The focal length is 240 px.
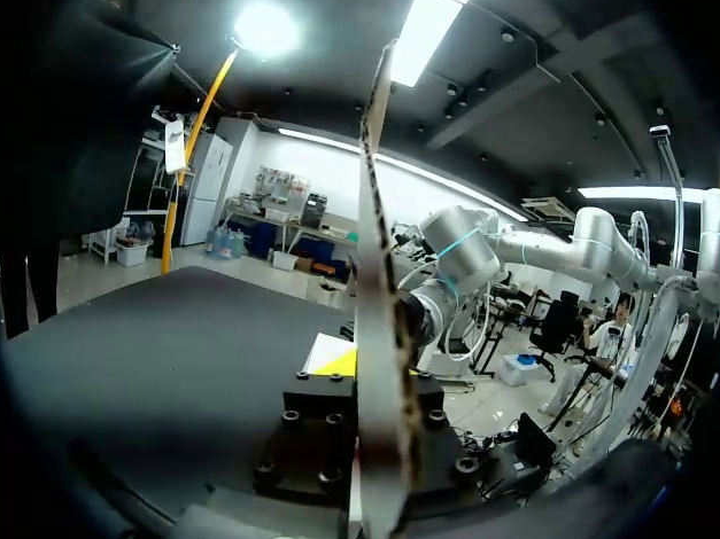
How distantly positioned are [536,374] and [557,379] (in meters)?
0.39

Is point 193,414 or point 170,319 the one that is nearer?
point 193,414

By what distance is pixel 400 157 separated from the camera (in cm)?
435.2

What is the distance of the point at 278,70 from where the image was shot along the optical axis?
8.930ft

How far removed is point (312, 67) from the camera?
259.2 centimetres

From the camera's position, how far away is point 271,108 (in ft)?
12.99

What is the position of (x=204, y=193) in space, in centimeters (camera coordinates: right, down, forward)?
(-264.5, -127.7, 337.1)

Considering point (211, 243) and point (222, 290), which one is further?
point (211, 243)

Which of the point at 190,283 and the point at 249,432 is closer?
the point at 249,432

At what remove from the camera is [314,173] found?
4.50 meters

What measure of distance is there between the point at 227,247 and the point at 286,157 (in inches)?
90.40

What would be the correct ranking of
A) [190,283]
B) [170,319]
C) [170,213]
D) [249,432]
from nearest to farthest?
1. [249,432]
2. [170,319]
3. [190,283]
4. [170,213]

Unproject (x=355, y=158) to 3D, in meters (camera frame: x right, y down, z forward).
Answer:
(-0.100, -2.222, 4.515)

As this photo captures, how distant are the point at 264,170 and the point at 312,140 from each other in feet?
3.84

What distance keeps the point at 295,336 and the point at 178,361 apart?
0.26m

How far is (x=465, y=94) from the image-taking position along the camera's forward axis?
2.43 metres

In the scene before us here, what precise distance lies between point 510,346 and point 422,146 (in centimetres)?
406.0

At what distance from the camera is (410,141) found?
430.4 centimetres

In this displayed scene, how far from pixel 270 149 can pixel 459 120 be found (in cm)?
371.3

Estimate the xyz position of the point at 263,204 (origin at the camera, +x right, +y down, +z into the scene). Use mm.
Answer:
(-1947, -1296, 4495)

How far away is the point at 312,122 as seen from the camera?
4.11 m

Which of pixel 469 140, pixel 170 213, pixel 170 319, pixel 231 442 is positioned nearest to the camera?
pixel 231 442

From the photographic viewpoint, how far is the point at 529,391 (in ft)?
5.97
